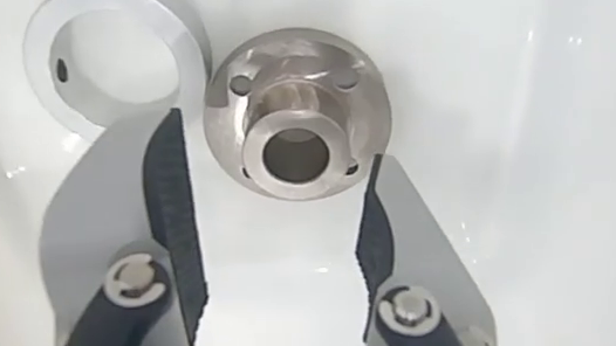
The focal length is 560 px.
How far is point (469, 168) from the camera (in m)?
0.183
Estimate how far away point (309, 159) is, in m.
0.160
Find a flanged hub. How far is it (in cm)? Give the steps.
Position in the image: (303, 97)
Endpoints: (204, 114), (390, 114)
Span in pixels = 390 - 204 = 186 px
Actual span: about 5.4 cm
Depth = focal length * actual span / span in pixels = 560 * 5.4 / 186 = 16.3 cm
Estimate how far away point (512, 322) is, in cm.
22.3
